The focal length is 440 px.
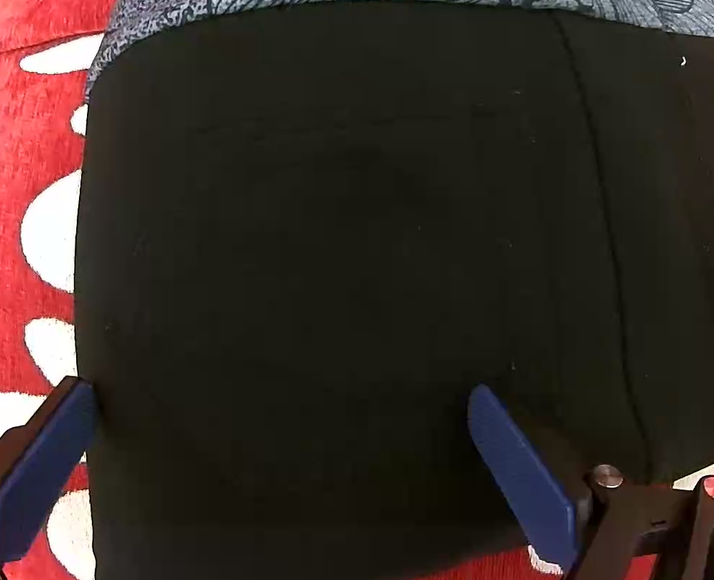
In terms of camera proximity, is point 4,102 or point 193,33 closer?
point 193,33

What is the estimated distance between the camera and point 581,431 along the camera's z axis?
0.377ft

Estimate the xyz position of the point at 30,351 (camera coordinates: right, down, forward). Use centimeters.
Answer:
(-13.8, 3.1, 15.0)

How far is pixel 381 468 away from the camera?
106mm

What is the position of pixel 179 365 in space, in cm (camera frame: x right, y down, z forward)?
(-4.4, 2.0, 10.2)

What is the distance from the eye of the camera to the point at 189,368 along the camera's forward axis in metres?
0.103

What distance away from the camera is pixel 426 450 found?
108 millimetres

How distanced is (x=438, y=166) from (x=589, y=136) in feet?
0.171

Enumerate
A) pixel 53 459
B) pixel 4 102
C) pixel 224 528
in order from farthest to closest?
pixel 4 102
pixel 224 528
pixel 53 459

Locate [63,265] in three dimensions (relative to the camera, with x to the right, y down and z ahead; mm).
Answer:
(-124, -8, 157)

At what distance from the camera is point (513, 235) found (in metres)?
0.112

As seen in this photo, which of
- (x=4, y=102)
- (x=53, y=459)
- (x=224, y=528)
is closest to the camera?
(x=53, y=459)

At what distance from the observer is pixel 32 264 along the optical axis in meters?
0.155

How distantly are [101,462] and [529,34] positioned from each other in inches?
6.96

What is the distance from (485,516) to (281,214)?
0.098 meters

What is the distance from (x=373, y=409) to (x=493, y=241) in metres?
0.052

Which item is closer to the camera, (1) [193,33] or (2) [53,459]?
(2) [53,459]

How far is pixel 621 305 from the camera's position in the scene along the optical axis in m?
0.117

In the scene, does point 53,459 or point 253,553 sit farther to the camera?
point 253,553

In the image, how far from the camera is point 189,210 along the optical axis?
104 millimetres

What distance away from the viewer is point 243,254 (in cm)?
10.5

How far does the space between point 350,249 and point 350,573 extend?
0.288 feet

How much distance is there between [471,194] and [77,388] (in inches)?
4.47
